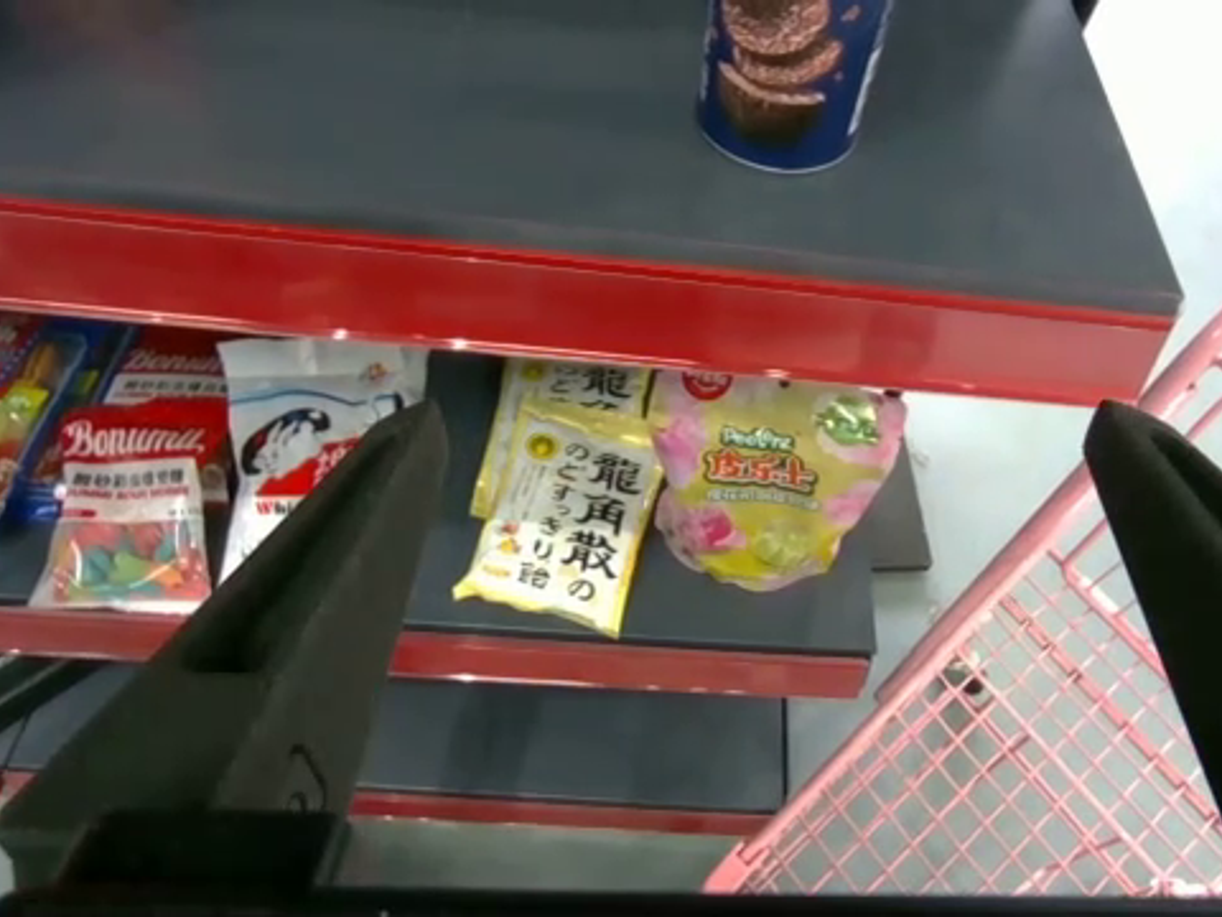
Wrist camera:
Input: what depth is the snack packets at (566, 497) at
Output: 26.7 in
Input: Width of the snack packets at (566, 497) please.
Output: 4.5 in
